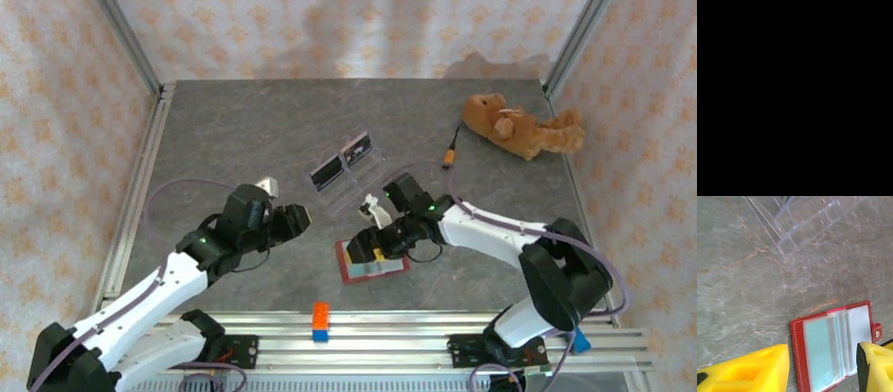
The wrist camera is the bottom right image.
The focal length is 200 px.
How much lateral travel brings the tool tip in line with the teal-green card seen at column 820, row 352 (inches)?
left: 0.1 inches
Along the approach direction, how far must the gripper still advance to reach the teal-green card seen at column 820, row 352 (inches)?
about 4.8 inches
